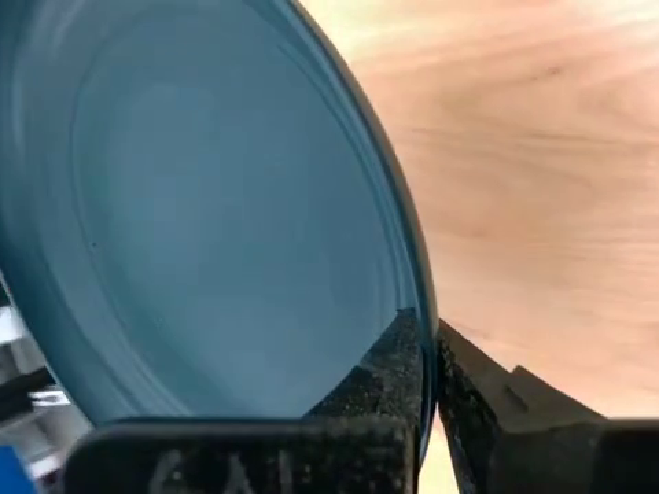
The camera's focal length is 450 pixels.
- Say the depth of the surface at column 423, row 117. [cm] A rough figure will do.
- 20 cm
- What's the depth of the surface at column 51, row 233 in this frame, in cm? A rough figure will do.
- 19 cm
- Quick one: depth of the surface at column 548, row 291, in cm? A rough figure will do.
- 18 cm
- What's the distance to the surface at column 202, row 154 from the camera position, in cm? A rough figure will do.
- 14 cm
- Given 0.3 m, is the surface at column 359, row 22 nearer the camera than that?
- yes
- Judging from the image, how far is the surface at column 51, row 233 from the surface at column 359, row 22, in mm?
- 162 mm
